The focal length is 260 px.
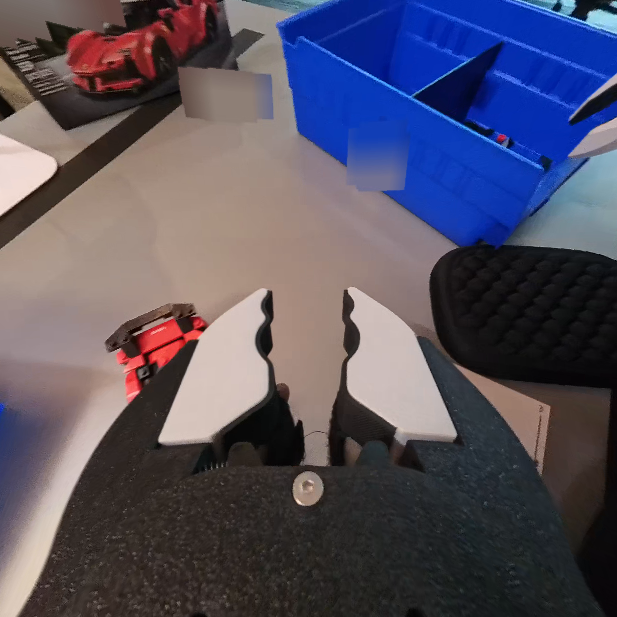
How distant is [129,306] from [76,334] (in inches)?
1.90

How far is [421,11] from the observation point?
32.1 cm

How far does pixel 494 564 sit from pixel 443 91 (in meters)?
0.372

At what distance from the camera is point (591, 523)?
174mm

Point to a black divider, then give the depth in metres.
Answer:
(460, 80), 0.280 metres

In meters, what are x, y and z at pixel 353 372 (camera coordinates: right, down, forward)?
(0.014, 0.020, 0.079)

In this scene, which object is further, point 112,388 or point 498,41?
point 498,41

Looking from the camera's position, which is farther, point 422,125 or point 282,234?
point 282,234

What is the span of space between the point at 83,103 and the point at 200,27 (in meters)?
0.183

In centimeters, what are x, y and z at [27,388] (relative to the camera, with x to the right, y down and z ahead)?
(-23.0, 6.6, 21.2)

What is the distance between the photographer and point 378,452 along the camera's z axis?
5.8 cm

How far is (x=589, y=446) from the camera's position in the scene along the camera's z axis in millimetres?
193

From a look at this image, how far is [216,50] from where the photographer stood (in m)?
0.370

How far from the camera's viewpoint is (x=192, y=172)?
1.034 feet

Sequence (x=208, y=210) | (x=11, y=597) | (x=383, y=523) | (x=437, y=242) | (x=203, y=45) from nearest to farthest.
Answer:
1. (x=383, y=523)
2. (x=11, y=597)
3. (x=437, y=242)
4. (x=208, y=210)
5. (x=203, y=45)

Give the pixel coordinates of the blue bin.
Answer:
(417, 147)

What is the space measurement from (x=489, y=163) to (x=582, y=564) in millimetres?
273

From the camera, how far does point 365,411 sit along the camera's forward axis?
6.8 centimetres

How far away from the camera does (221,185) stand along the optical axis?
30.6cm
